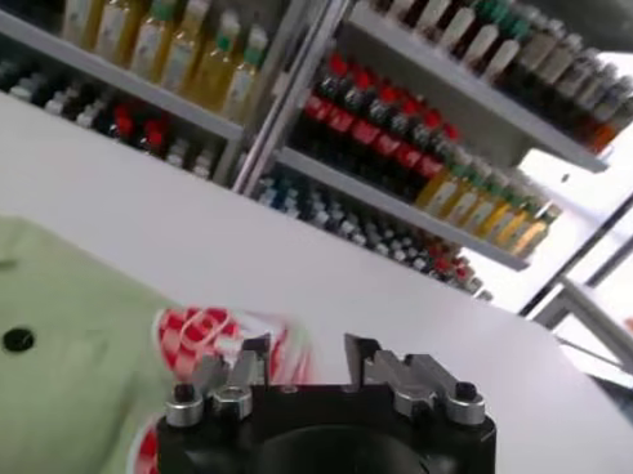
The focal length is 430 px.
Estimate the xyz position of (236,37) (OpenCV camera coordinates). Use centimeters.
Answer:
(-18.3, -45.1, 95.7)

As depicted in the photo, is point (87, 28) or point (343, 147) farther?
point (343, 147)

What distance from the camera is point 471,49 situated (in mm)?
1075

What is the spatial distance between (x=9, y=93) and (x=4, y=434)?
102.7 centimetres

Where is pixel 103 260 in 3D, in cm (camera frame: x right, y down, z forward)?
(-16.6, 1.9, 31.9)

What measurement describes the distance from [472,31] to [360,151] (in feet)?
1.269

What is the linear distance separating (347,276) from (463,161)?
80.4 cm

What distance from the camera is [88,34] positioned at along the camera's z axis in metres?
0.869

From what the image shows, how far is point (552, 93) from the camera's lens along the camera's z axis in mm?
1183

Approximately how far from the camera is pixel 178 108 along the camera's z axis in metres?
0.958

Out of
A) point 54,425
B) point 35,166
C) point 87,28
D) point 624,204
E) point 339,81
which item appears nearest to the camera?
point 54,425

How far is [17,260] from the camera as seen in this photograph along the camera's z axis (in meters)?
0.273

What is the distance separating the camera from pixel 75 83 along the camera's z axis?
107.2 centimetres

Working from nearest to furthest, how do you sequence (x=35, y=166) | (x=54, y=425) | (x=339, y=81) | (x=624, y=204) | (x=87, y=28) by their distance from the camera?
(x=54, y=425) → (x=35, y=166) → (x=87, y=28) → (x=339, y=81) → (x=624, y=204)

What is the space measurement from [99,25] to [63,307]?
835 mm

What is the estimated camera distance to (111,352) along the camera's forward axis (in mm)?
251

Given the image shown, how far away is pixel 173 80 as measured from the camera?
37.15 inches

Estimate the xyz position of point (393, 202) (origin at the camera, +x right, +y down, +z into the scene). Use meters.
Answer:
(0.209, -0.093, 1.187)

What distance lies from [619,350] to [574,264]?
0.298 metres

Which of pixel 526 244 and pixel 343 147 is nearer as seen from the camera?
pixel 343 147

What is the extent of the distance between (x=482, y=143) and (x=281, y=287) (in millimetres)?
1343

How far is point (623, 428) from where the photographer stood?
59.2 centimetres

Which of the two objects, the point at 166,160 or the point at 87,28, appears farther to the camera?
the point at 166,160
